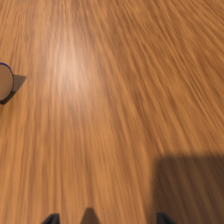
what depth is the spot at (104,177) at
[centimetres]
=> approx. 11.6 cm
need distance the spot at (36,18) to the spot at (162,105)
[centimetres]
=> approx. 15.8 cm
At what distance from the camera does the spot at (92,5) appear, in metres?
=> approx. 0.229 m
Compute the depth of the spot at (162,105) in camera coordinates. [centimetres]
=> approx. 14.3 cm
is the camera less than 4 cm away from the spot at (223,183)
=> no
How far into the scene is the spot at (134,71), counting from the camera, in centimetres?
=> approx. 16.5 cm
